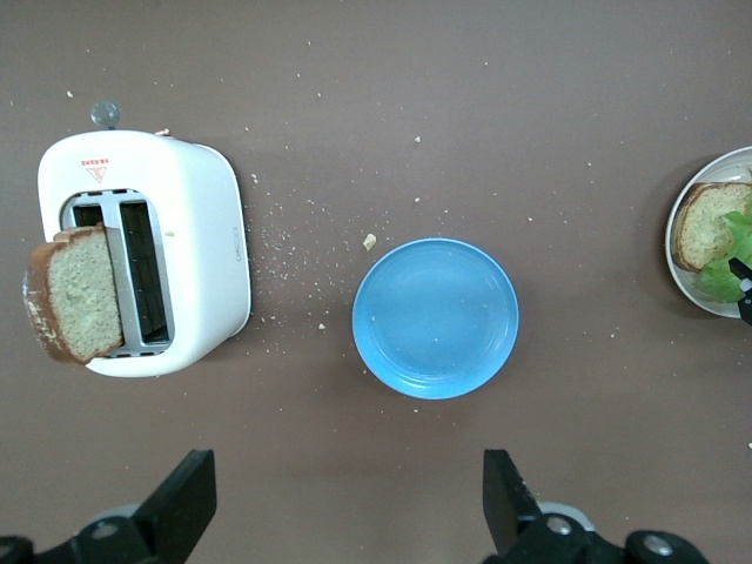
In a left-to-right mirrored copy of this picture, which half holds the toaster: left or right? right
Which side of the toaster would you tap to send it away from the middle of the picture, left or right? right
